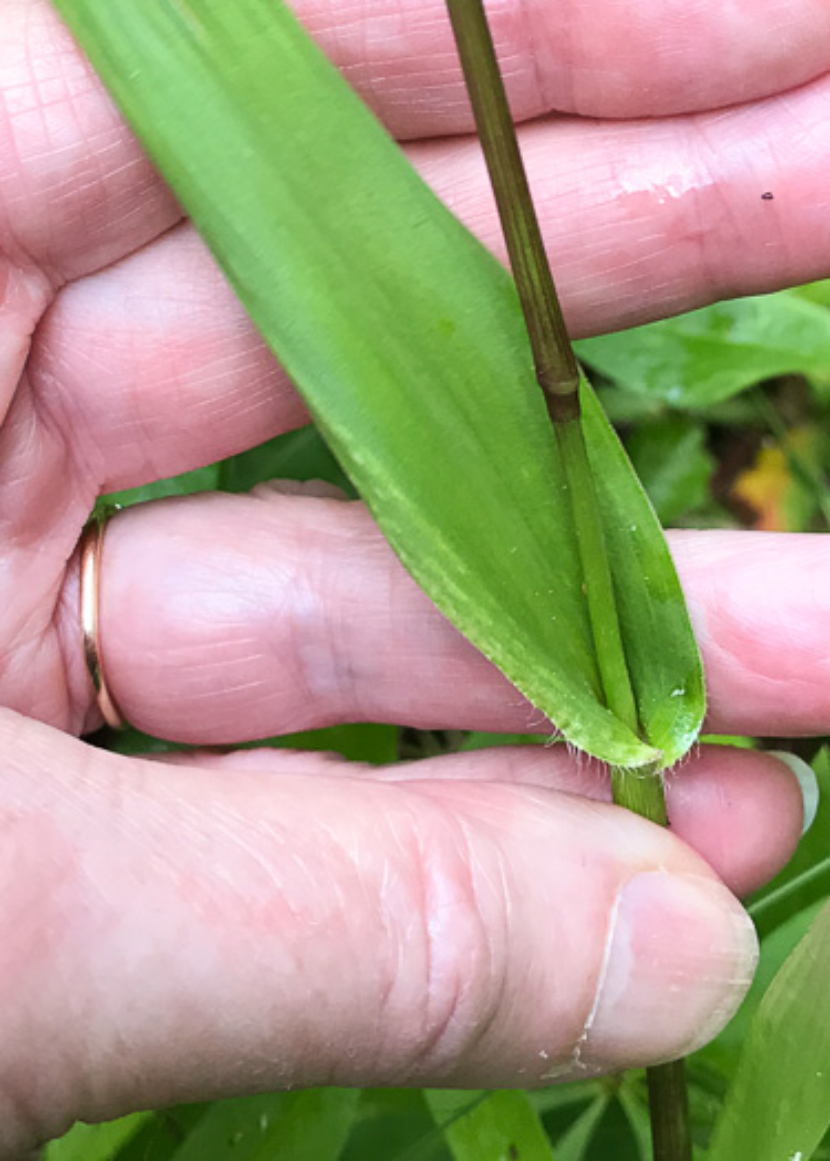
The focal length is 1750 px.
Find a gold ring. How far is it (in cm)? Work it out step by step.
Position in the image: (96, 613)
Endpoints: (89, 518), (107, 724)
Span in pixels = √((107 - 89)² + (724 - 518)²) = 207 px
Actual span ≈ 2.0 cm
Distance from the camera = focal length · actual span / span in pixels = 1750 · 2.0 / 207 = 16.9 cm
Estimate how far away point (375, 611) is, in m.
0.16
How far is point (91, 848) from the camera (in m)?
0.12
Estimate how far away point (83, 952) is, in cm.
12.1
